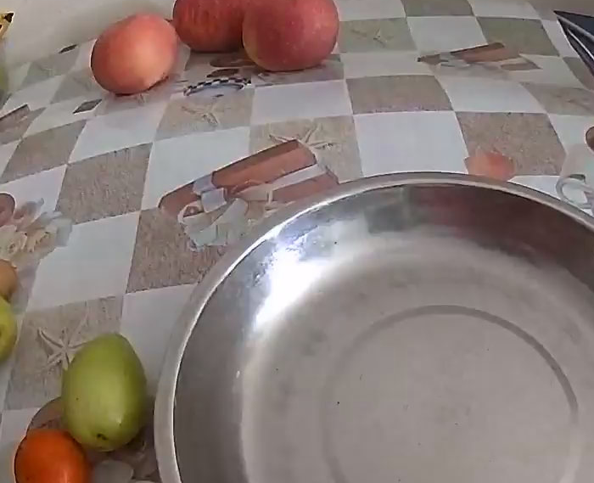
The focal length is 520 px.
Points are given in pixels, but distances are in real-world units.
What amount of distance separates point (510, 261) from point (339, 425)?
12.1 centimetres

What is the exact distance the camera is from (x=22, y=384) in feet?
0.786

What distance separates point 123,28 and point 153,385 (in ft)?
0.988

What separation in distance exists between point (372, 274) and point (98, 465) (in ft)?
0.519

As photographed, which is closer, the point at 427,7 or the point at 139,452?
the point at 139,452

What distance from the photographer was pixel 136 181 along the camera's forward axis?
32.7 cm

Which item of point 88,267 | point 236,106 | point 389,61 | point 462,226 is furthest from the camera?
point 389,61

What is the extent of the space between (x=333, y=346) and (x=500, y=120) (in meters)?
0.201

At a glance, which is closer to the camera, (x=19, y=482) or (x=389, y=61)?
(x=19, y=482)

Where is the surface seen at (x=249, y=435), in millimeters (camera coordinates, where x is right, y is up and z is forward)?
(-21, -78, 204)

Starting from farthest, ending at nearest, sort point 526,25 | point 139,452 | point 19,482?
point 526,25, point 139,452, point 19,482

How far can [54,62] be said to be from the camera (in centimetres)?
51.4

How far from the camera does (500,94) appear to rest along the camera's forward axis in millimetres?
349

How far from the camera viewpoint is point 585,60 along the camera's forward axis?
41.6cm

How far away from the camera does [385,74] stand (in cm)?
38.6

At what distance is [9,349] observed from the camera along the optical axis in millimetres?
247

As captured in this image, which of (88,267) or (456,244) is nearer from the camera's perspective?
(456,244)

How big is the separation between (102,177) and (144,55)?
12.0cm

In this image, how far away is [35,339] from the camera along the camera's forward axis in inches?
10.17

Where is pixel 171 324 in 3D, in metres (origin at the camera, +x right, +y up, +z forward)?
(-0.062, -0.039, 0.252)

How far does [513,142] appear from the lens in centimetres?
31.4

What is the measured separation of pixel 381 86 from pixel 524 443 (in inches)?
10.58

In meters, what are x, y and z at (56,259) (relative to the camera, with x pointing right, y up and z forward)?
(-0.146, -0.003, 0.296)
